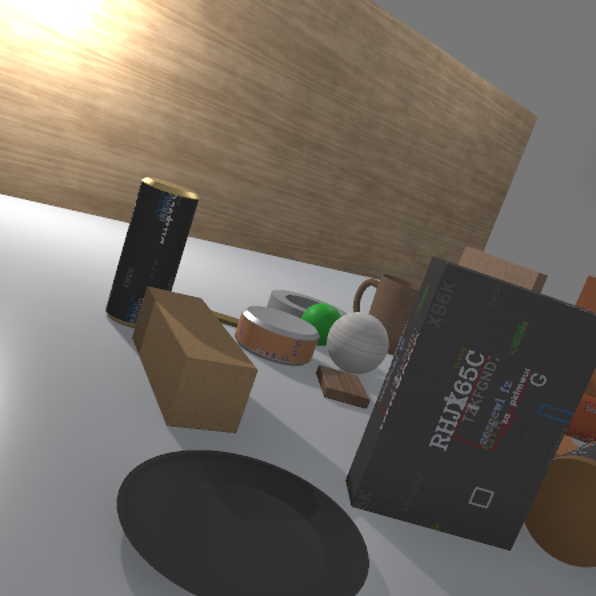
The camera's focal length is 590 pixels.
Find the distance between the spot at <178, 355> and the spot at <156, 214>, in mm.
175

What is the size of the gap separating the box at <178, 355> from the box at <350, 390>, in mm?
115

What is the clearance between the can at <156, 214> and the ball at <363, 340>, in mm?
172

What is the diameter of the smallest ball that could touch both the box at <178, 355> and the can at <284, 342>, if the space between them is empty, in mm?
69

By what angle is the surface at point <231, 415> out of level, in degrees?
90

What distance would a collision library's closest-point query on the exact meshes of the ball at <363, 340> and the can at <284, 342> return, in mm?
11

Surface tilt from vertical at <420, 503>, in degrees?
0

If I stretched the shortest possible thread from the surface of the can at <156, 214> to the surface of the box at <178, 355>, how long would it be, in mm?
25

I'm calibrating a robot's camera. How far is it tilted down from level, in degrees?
11

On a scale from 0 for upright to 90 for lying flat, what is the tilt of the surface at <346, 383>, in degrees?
90

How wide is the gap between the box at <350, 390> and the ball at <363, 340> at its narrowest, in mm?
14

